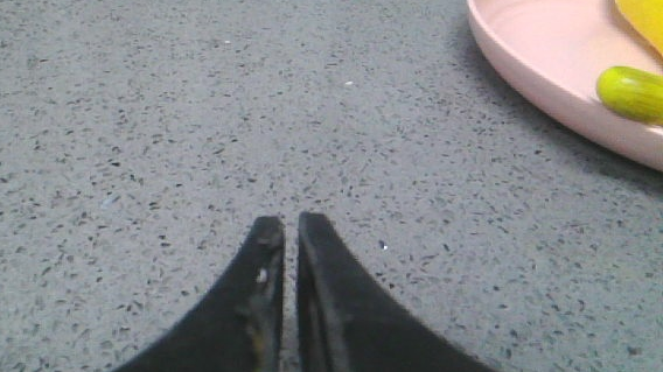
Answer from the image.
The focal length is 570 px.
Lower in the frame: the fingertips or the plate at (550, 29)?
the fingertips
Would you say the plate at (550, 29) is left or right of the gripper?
right
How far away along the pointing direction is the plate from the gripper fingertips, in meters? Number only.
0.219
